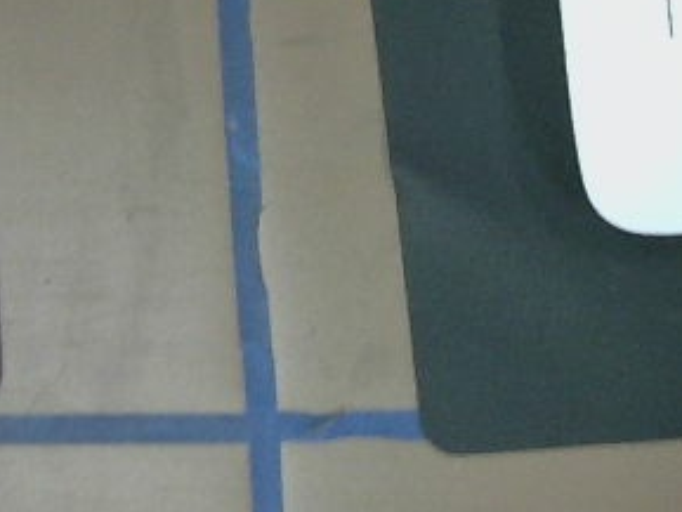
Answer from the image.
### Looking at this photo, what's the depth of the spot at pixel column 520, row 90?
Depth: 31.5 centimetres.

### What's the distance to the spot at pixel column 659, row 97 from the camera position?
Roughly 28.6 centimetres from the viewpoint.

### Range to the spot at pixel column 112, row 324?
35.6 centimetres.

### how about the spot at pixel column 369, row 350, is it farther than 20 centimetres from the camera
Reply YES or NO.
YES

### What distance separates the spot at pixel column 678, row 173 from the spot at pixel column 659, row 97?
Somewhere around 2.2 centimetres.

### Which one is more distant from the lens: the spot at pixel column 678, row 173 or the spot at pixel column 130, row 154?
It would be the spot at pixel column 130, row 154.

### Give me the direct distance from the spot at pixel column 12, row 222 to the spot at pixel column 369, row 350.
The distance is about 11.6 centimetres.

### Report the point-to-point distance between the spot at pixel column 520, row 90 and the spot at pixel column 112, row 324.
They're about 14.5 centimetres apart.

